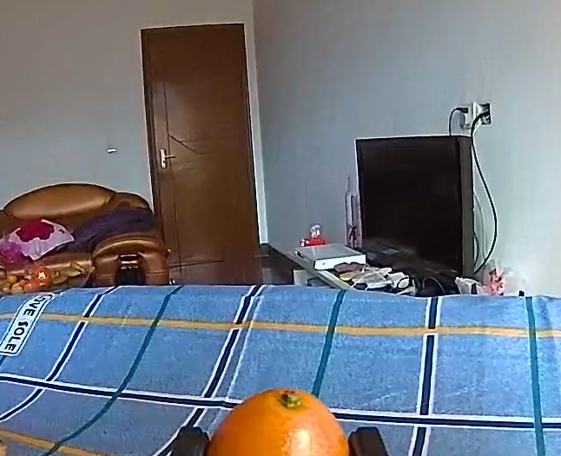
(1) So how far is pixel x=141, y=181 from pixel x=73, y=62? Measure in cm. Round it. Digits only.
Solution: 118
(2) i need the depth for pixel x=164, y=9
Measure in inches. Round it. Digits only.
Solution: 166
